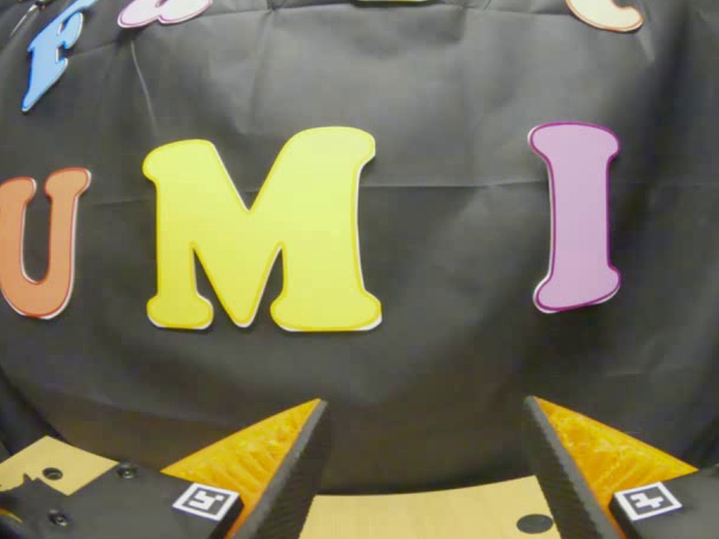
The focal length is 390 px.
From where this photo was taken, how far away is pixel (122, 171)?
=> Approx. 54.2 centimetres
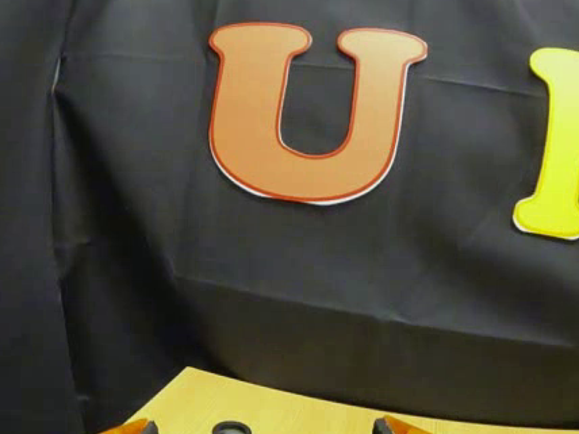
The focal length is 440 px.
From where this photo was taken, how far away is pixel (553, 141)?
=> Approx. 42.9 centimetres
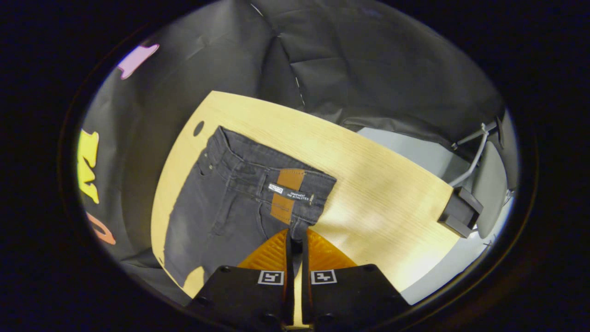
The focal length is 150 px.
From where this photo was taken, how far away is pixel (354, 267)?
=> Approx. 6.0 centimetres
